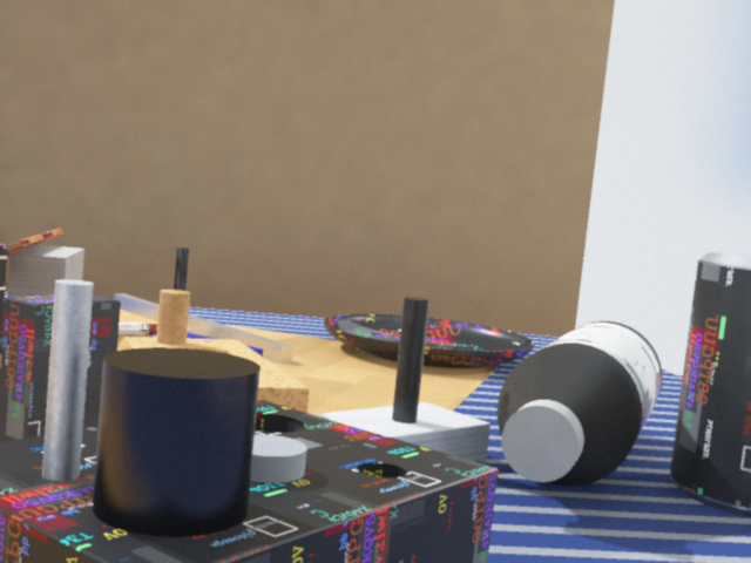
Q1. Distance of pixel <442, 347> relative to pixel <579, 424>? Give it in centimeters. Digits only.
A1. 37.8

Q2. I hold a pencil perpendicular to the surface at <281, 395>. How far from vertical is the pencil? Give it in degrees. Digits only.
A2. 90

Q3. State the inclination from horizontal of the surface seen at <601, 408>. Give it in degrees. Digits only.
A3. 62

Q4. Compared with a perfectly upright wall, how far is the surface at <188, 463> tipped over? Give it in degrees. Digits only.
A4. 0

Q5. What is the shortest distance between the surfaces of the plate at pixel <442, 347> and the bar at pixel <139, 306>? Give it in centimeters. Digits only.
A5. 5.0

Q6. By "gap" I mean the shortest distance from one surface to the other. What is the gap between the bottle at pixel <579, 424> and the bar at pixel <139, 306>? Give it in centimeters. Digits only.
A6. 18.4

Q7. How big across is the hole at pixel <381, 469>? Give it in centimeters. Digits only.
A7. 1.4

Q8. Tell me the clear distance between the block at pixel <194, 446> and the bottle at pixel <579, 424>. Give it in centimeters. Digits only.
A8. 8.0

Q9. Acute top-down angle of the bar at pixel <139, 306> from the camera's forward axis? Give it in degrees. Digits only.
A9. 42

